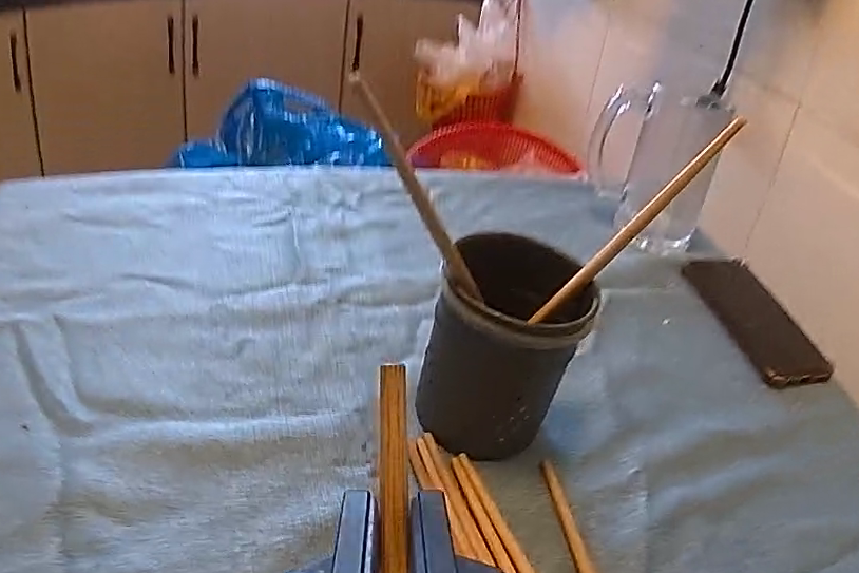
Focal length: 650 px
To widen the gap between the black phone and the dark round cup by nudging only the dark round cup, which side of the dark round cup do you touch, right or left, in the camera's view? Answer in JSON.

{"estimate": "right"}

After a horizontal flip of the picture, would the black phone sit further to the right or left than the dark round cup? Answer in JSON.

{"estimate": "left"}

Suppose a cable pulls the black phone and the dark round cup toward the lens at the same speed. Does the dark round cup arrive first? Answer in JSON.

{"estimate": "yes"}

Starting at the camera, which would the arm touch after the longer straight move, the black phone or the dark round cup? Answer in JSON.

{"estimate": "the black phone"}

